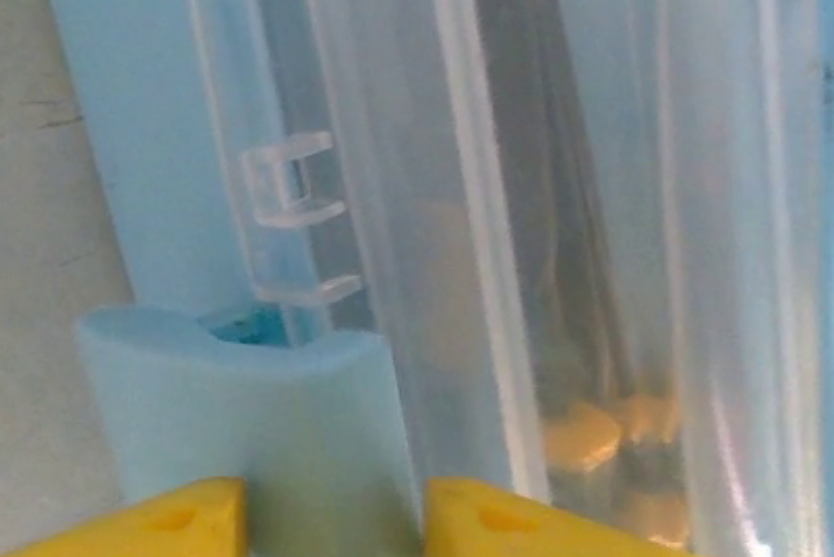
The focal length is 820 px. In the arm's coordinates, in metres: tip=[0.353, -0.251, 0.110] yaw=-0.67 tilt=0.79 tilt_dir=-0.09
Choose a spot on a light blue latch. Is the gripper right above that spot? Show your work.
Light blue latch: at (280, 411)
Spot straight below the gripper: (336, 521)
Offset right in the image ≈ -0.009 m
Offset up in the image ≈ 0.015 m
Image right, in the arm's axes = (cos(yaw), sin(yaw)) = (cos(-0.67), sin(-0.67)) = (0.784, -0.621)
Image up, in the arm's axes = (-sin(yaw), cos(yaw)) = (0.621, 0.784)
Move = offset right × image right + offset up × image up = -0.009 × (0.784, -0.621) + 0.015 × (0.621, 0.784) = (0.002, 0.017) m
New position = tip + move = (0.353, -0.251) + (0.002, 0.017) = (0.355, -0.234) m
Distance to move = √(0.002² + 0.017²) = 0.017 m
Lined up (within 0.02 m)? 0.017 < 0.02, so yes
